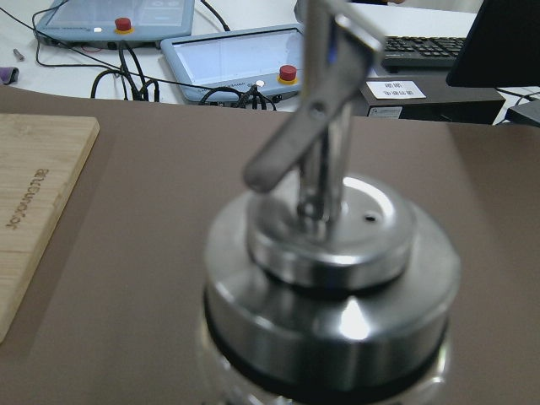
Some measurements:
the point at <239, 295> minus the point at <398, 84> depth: -47.2 cm.
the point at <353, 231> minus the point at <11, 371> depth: -10.9 cm.
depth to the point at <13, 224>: 30.4 cm.
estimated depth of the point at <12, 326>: 26.5 cm.
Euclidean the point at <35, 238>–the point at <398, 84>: 53.1 cm.
